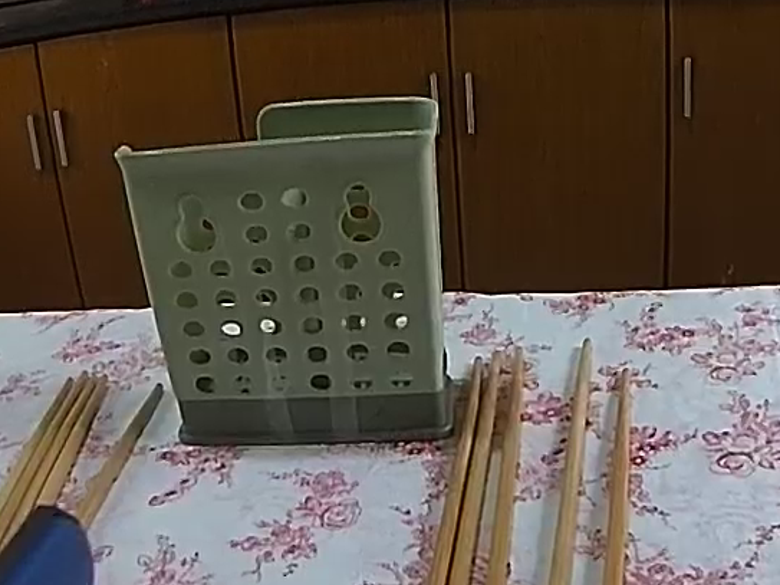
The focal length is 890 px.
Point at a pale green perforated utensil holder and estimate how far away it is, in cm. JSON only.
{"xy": [295, 249], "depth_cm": 36.2}
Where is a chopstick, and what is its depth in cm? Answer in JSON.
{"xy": [622, 393], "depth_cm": 42.1}
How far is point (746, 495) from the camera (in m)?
0.346
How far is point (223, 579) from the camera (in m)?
0.310
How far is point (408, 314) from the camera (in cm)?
37.7
